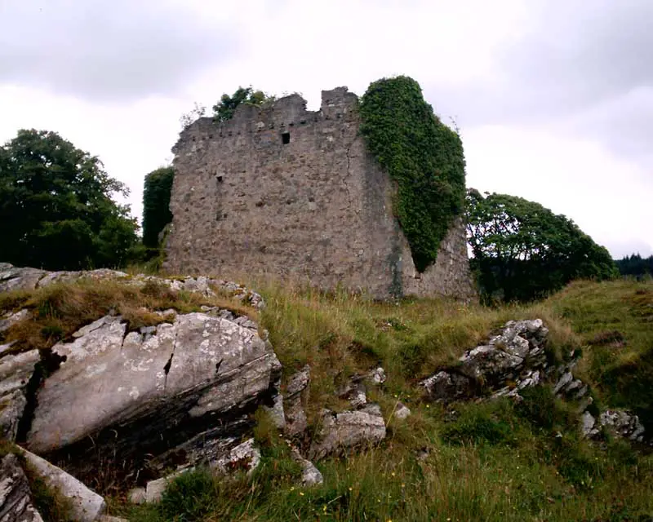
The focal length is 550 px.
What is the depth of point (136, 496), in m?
5.012
